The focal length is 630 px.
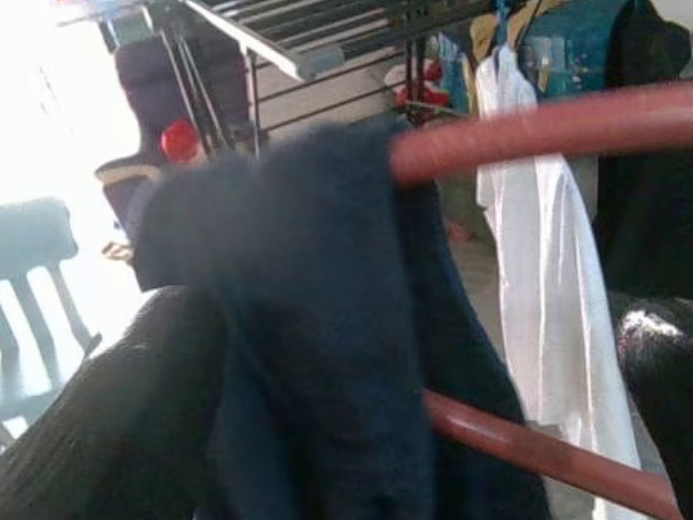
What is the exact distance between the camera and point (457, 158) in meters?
0.104

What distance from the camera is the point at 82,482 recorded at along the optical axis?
0.201ft

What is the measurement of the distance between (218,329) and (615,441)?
0.743m

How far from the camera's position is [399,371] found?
0.358ft

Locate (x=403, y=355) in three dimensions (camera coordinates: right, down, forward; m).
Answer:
(0.010, 0.017, 0.111)

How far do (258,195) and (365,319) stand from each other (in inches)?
1.14

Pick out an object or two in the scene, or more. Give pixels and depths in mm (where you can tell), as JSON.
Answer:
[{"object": "hanger bar", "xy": [627, 118]}, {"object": "dark garment", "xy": [339, 424], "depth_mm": 106}]

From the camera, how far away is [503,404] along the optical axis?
132mm

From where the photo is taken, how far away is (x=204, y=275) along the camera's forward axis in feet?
0.383

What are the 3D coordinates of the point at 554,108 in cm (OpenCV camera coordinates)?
(3.3, -2.4, 9.8)

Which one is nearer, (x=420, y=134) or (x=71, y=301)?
(x=420, y=134)

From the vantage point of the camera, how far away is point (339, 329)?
11.1 cm

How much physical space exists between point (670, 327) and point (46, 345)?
1555mm

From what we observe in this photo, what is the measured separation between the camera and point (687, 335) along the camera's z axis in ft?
0.263

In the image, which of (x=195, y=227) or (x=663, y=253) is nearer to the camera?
(x=195, y=227)

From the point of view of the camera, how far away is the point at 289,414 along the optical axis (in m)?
0.110

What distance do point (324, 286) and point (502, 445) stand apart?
5.4cm
